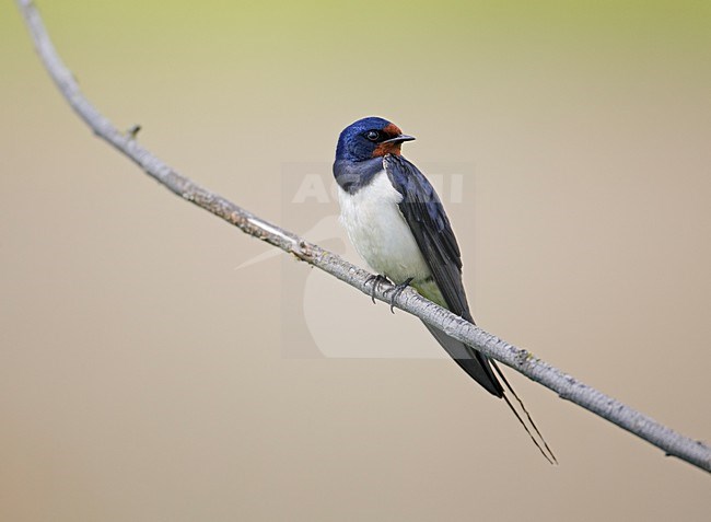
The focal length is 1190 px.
what depth is pixel [382, 183] at
(in mm)
515 mm
What distance separates the perched bird from the camera in mm?
521 mm
Where along the depth axis is pixel [347, 180], counting from the camera in mm?
524 mm
Can you tell how far pixel [331, 239] is from the camera in mm?
594 mm
distance from camera to pixel [438, 270] in mm?
516 mm
Give an estimate of the distance between pixel [382, 183] and the perched bird seen at [409, 239]. (in mm)
28 mm
Kindly provide the distance between pixel [331, 239] and pixel [347, 180]. (in mm)
74 mm
